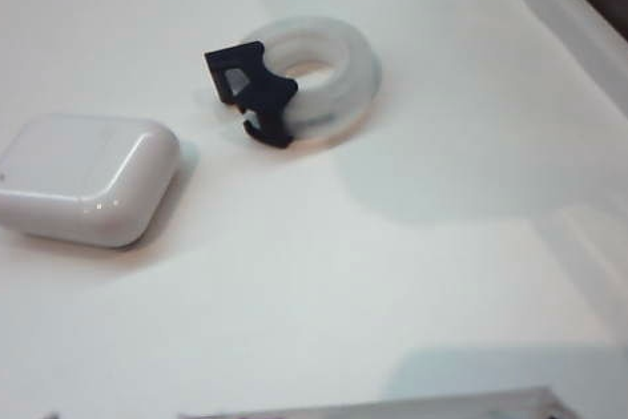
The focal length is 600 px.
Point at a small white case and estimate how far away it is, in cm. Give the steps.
Pixel: (79, 178)
Edges: (69, 239), (90, 116)
Size in the image = √((90 - 69)² + (239 - 116)²) = 125 px
Physical size ≈ 4.0 cm
Distance from the camera = focal length · physical size / size in the image = 600 · 4.0 / 125 = 19.2 cm
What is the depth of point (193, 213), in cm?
19.3
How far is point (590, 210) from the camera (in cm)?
17.3
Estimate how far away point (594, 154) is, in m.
0.18
